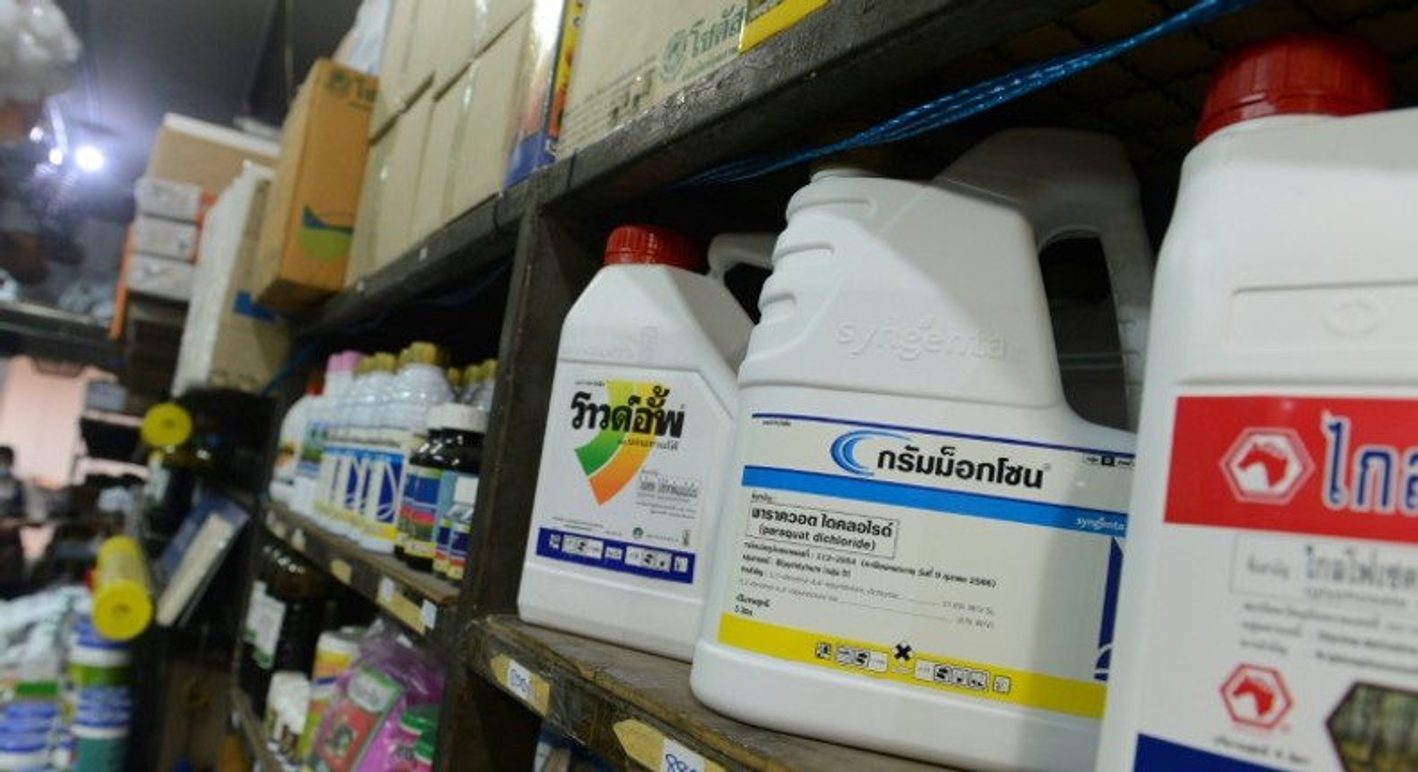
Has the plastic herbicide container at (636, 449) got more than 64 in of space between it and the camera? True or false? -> false
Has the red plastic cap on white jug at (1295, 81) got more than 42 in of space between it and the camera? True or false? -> false
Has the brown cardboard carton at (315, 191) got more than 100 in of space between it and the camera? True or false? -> false
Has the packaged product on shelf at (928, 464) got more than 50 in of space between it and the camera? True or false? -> false
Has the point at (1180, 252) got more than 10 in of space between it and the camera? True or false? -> true
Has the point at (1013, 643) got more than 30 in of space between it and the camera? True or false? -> false
